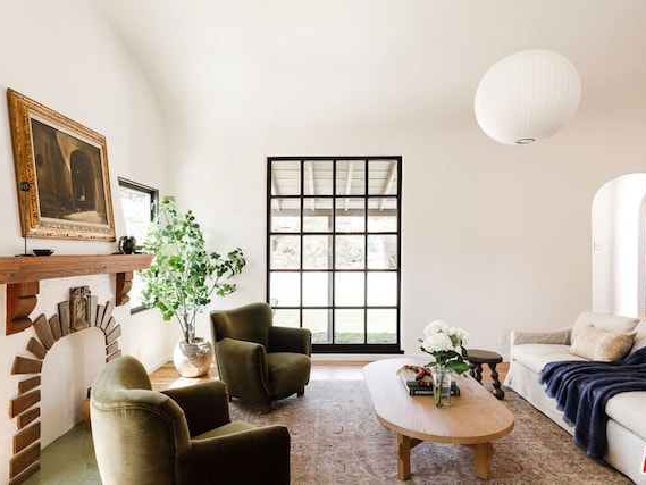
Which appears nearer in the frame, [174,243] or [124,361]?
[124,361]

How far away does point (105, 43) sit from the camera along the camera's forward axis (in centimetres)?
342

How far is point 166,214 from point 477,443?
12.8 ft

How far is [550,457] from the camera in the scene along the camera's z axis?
2.49m

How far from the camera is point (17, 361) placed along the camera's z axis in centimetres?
229

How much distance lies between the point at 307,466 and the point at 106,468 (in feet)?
4.15

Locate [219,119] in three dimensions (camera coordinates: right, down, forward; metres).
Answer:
(-1.23, -1.46, 4.62)

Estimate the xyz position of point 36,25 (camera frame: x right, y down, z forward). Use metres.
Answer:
(-1.88, -1.43, 2.58)

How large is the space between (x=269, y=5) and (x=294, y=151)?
1.71 meters

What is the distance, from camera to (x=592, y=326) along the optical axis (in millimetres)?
3400

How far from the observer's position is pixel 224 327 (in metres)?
3.42

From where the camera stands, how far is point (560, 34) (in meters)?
3.54

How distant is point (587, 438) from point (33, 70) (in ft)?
14.2

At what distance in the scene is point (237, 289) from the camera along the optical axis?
15.4 ft

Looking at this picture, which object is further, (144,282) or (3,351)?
(144,282)

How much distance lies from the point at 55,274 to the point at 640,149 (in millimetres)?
5912

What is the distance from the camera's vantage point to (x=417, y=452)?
257cm

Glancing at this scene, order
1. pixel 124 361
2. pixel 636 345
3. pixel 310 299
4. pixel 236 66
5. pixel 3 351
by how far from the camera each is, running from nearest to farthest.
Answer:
pixel 124 361 < pixel 3 351 < pixel 636 345 < pixel 236 66 < pixel 310 299

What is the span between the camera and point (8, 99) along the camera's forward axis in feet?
7.62

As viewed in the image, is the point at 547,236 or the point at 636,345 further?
the point at 547,236

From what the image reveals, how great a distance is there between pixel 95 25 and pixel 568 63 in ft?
11.6

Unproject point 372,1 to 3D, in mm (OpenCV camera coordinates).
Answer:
(425, -2037, 3246)

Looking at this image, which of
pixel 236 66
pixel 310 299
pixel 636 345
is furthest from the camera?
pixel 310 299
